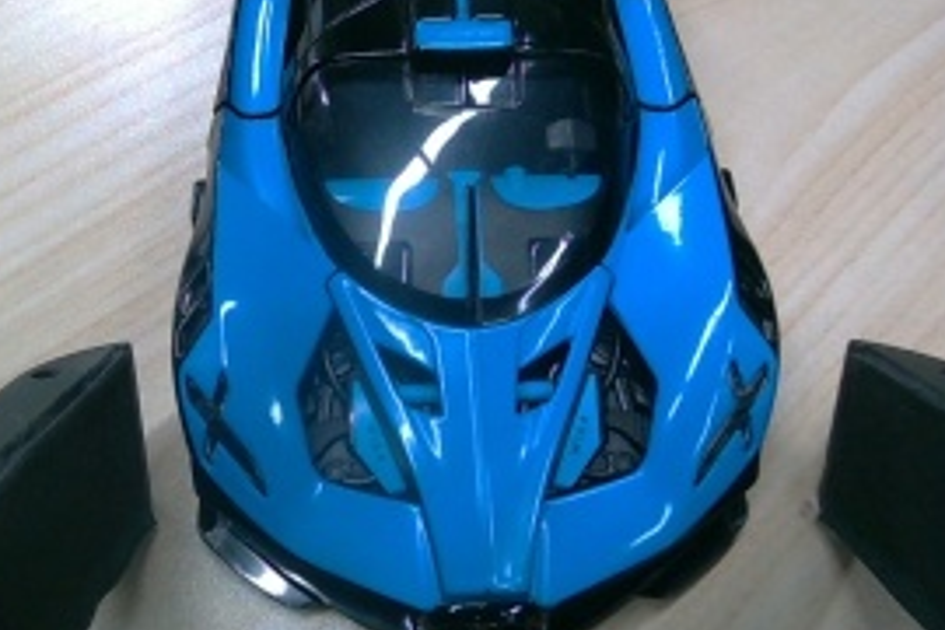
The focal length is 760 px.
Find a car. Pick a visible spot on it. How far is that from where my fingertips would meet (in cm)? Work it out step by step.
Where the fingertips would meet: pixel (478, 373), depth ≈ 11.2 cm
Car: pixel (474, 313), depth ≈ 8.3 cm
Ahead = object depth - fingertip depth = 8.3 - 11.2 = -2.9 cm
Right of the fingertips ≈ -0.3 cm
Down from the fingertips ≈ -0.8 cm
Distance = sqrt(ahead^2 + right^2 + down^2) = sqrt((-2.9)^2 + (-0.3)^2 + (-0.8)^2) = 3.0 cm
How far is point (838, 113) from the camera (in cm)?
12.9
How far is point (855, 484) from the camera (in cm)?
8.1
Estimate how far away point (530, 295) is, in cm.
8.4
